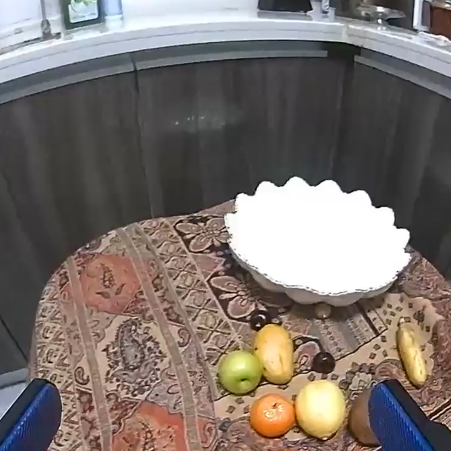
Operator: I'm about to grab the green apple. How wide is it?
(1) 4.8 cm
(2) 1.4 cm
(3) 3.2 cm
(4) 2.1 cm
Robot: (1)
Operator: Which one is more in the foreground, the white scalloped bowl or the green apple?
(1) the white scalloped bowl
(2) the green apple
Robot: (2)
